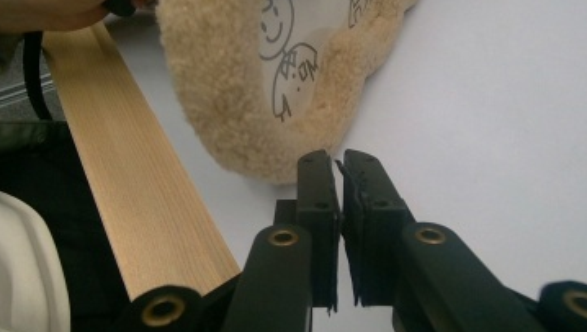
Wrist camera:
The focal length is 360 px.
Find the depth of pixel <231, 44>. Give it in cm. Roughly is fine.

I'd estimate 12 cm.

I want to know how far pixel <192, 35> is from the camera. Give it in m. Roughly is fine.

Maybe 0.10 m.

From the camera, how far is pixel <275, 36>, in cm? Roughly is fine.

About 15 cm from the camera.

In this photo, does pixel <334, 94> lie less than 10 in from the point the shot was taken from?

yes

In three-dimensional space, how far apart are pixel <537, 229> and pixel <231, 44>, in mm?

About 180 mm apart.

